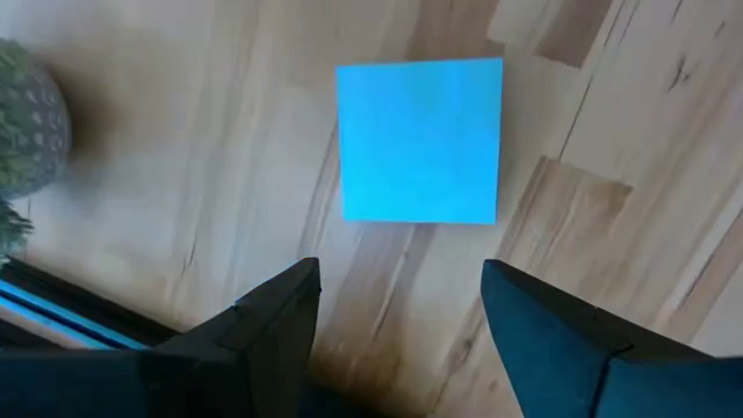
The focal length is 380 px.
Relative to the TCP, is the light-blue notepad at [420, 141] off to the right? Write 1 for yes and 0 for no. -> 1
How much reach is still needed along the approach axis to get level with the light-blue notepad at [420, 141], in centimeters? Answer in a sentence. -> Looking down the gripper's axis, the fingertips are behind the light-blue notepad at [420, 141] by 7.6 cm.
